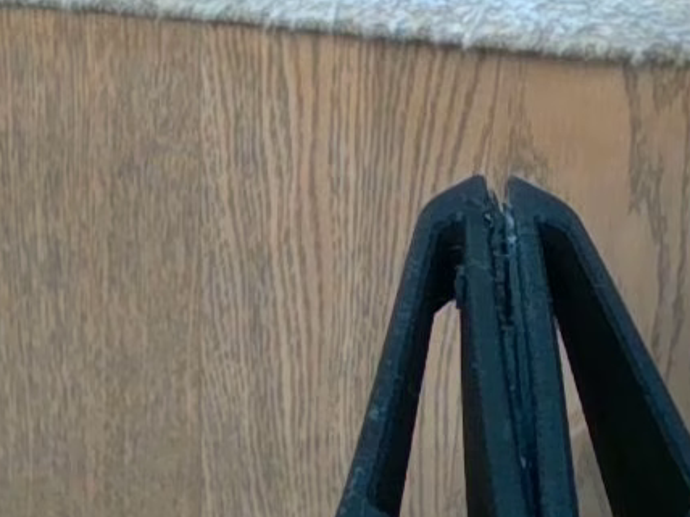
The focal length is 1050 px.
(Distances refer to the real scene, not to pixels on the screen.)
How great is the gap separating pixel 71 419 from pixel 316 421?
4.94 inches

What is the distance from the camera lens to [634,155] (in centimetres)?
45.7

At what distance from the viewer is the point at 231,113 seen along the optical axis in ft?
1.527

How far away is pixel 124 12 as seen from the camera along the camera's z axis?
1.478 ft

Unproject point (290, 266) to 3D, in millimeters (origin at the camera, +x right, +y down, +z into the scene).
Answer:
(-24, 4, 492)

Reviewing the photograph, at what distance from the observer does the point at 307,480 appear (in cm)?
54.0

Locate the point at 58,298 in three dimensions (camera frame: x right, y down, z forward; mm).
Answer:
(-136, 20, 511)

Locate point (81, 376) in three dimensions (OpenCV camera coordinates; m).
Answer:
(-0.130, 0.059, 0.528)

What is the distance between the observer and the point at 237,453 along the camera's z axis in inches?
21.17

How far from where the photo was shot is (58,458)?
55.0 centimetres

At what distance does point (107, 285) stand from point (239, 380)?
7.9 cm

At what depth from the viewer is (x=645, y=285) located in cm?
48.1

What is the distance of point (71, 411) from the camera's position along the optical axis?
538 millimetres

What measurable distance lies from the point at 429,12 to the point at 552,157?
89 millimetres

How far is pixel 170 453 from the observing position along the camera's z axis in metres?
0.542
